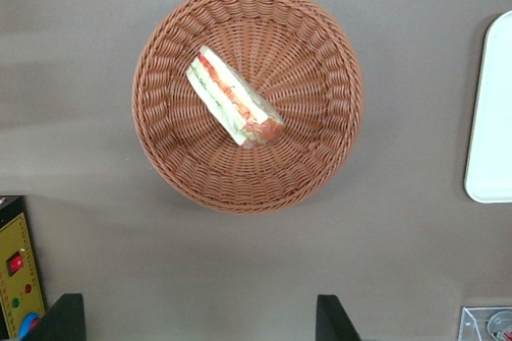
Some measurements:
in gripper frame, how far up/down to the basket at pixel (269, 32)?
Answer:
17.7 cm up
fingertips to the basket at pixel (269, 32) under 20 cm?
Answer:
no
